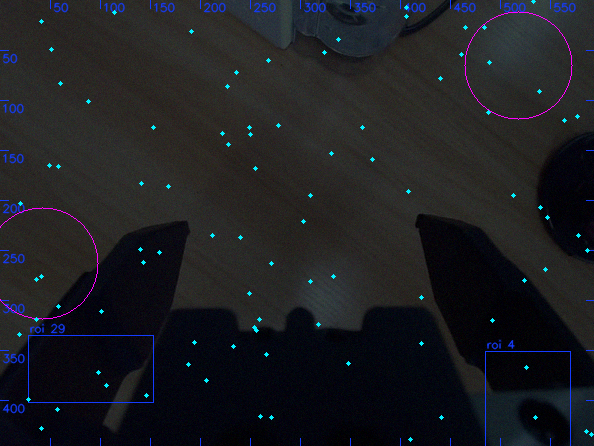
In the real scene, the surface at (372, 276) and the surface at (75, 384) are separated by 208 millimetres, point to point.
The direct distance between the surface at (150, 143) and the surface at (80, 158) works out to 56 millimetres.
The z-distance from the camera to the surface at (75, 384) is 68 millimetres.
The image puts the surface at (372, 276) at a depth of 243 millimetres.
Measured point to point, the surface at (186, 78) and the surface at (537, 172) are 297 millimetres apart.
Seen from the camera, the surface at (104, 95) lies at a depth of 247 millimetres.
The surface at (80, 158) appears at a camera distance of 243 millimetres.
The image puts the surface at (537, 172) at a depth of 249 millimetres.
